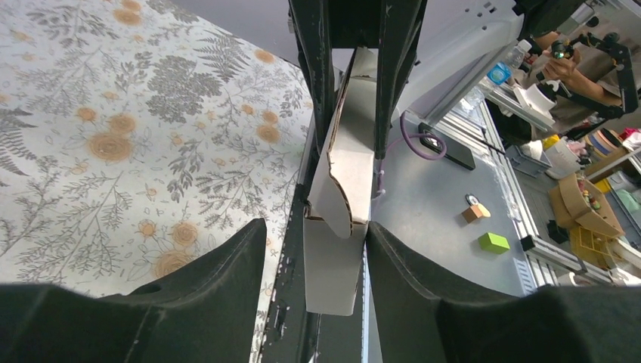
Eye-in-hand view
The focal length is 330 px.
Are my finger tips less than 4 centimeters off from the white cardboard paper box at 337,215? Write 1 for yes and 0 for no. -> 1
